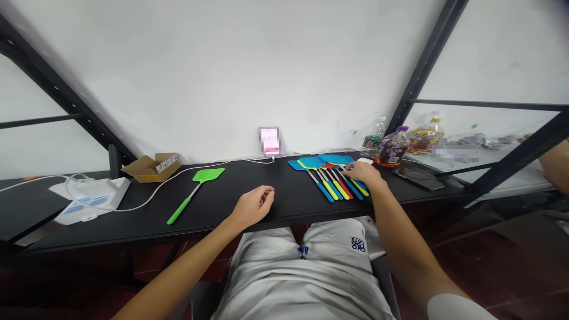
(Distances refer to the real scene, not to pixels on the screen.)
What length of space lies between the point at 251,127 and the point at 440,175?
2.537ft

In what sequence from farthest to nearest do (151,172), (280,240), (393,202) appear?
1. (151,172)
2. (280,240)
3. (393,202)

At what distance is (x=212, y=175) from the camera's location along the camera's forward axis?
1.786ft

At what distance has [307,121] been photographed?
2.118 ft

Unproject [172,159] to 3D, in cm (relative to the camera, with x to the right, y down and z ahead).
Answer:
(-46.4, -0.5, 57.0)

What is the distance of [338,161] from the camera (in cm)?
60.4

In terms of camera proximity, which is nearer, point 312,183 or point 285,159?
point 312,183

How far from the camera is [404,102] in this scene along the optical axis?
58.4cm

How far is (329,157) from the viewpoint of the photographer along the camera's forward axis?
0.645 meters

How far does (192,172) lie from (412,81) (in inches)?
38.39

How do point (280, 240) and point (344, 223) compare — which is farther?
point (344, 223)

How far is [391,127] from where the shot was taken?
67.2 centimetres

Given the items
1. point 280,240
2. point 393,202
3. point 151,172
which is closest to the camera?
point 393,202

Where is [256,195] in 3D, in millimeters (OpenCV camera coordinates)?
(-70, 104, 316)

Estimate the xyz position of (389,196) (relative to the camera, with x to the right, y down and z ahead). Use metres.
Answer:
(0.248, 0.114, 0.343)

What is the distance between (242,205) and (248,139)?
1.354 ft

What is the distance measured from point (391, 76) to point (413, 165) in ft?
2.176

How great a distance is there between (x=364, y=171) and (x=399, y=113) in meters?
0.480

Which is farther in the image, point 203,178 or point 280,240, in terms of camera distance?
point 203,178

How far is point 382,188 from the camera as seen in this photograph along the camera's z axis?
352mm

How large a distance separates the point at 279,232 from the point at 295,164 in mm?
330

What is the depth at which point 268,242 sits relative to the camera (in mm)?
435

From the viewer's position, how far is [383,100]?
60.0 centimetres
